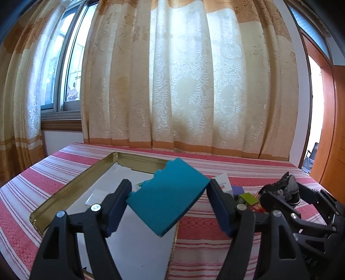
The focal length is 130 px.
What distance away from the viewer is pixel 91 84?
0.441 m

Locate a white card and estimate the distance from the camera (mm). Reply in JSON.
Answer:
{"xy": [222, 180], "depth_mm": 281}

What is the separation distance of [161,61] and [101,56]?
9.93 inches

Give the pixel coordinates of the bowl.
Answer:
(284,184)

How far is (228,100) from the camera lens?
18.00 inches

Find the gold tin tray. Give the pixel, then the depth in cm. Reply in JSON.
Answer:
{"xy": [71, 187], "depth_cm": 18.4}

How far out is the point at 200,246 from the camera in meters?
0.151

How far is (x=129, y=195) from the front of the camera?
3.87 inches

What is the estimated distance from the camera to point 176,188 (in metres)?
0.102

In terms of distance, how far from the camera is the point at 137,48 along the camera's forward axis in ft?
1.262

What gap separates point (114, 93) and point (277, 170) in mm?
742

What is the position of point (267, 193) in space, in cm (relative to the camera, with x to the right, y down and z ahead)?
(10.2, 4.8, 10.1)

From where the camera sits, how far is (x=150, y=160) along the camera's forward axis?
33.4 centimetres

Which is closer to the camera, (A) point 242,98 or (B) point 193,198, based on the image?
(B) point 193,198

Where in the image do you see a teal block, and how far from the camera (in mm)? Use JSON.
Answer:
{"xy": [170, 195], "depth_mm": 98}

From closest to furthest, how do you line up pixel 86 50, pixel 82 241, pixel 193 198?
pixel 193 198
pixel 82 241
pixel 86 50

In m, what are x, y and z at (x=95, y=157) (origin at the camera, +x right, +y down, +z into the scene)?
(-0.264, 0.034, 0.418)

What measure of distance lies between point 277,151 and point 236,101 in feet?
1.200

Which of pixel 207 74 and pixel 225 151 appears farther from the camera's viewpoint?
pixel 225 151

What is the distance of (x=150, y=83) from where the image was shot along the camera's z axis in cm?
45.3

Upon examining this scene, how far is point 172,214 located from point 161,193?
0.75 inches
